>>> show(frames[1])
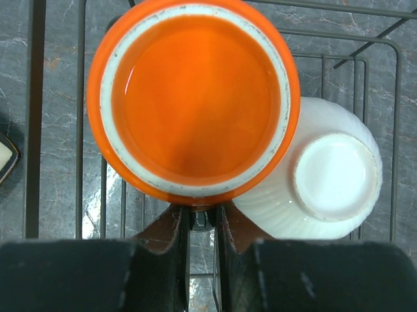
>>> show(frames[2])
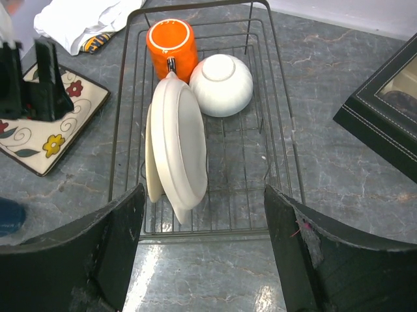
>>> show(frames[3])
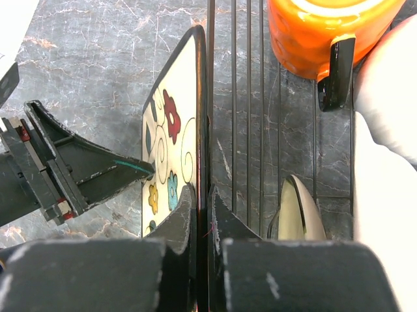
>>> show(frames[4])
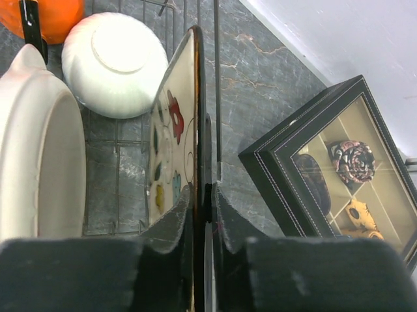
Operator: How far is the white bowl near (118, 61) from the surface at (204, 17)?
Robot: ~212 millimeters
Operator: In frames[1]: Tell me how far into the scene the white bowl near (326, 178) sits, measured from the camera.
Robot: 150 millimeters from the camera.
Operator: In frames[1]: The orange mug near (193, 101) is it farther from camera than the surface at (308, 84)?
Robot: No
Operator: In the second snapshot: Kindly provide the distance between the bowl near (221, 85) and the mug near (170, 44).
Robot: About 111 millimeters, straight-line.
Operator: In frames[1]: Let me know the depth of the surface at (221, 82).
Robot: 97 millimeters from the camera.
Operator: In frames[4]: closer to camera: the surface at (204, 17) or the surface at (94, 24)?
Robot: That's the surface at (94, 24).
